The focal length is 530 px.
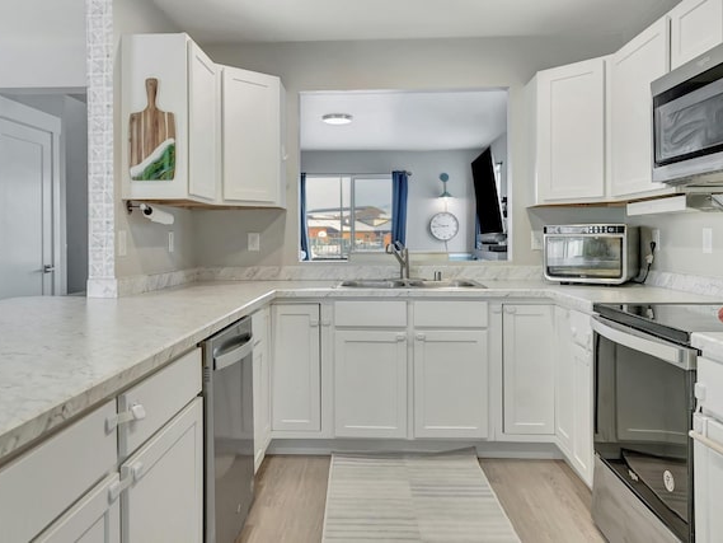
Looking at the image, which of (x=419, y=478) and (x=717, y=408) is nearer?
(x=717, y=408)

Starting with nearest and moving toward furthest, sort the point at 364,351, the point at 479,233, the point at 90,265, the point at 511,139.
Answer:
the point at 90,265, the point at 364,351, the point at 511,139, the point at 479,233

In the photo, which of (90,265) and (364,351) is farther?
(364,351)

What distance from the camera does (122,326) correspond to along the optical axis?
1.52 meters

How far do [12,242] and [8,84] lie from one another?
113cm

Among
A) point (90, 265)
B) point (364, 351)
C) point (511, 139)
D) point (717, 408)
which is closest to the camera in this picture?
point (717, 408)

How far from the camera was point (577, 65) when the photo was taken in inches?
111

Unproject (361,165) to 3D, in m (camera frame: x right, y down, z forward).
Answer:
(0.00, -1.68, 8.39)

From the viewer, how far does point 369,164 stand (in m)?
8.39

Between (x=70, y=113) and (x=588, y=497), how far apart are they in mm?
5015

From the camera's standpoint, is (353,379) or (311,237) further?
(311,237)

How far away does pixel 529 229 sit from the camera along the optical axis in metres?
3.30

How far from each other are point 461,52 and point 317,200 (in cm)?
545

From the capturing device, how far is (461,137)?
23.6 ft

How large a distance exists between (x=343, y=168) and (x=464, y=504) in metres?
6.65

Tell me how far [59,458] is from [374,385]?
2.05 m

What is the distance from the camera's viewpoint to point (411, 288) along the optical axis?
305 centimetres

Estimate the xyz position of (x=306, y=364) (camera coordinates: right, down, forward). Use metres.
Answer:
(-0.29, 0.49, 2.78)

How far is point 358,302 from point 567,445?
1.23 m

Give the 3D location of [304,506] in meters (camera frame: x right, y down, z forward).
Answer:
(-0.25, 1.04, 2.32)

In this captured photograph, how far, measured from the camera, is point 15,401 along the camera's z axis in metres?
0.79

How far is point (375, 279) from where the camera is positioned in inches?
133

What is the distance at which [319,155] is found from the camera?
8.38 meters
